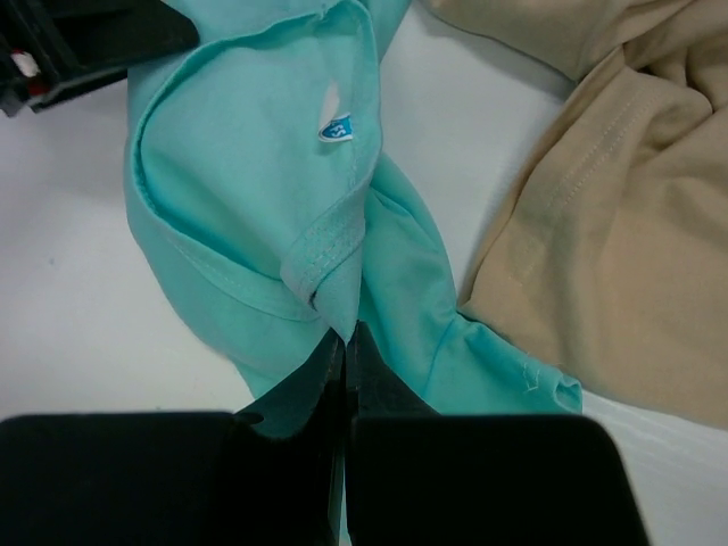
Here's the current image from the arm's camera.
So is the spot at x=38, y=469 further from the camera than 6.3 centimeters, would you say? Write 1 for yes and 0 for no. 0
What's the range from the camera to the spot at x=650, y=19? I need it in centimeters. Roughly 18.8 centimeters from the viewpoint.
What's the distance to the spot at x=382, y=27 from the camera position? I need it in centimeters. I'd estimate 24.9 centimeters.
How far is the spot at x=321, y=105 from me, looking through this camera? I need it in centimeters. 19.4 centimeters.
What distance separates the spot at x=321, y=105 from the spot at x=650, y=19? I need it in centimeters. Looks like 14.4 centimeters.
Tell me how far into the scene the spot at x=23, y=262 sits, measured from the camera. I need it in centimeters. The spot at x=23, y=262 sits about 31.0 centimeters away.
